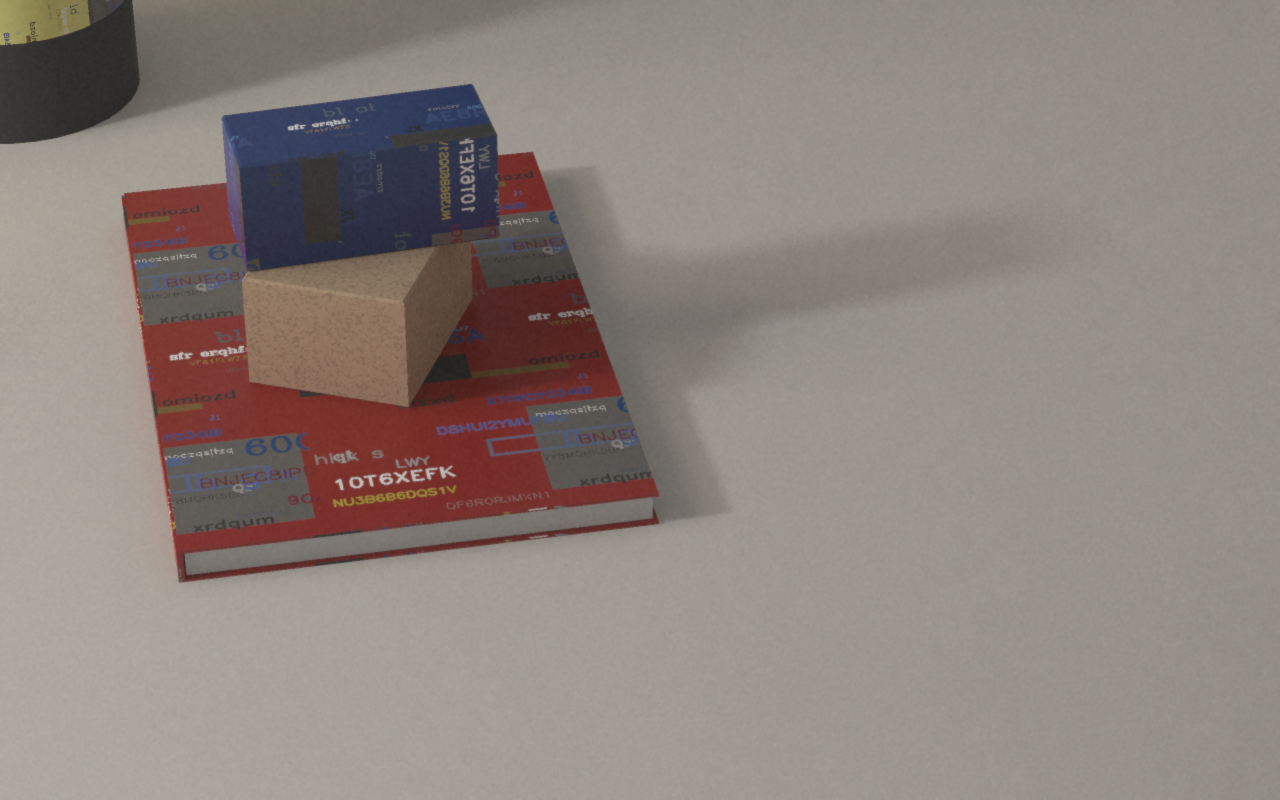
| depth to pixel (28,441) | 101 centimeters. |
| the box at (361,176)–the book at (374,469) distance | 9 centimeters. |
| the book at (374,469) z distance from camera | 98 centimeters. |
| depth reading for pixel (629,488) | 97 centimeters. |
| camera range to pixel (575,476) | 98 centimeters. |
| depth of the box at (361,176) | 99 centimeters. |
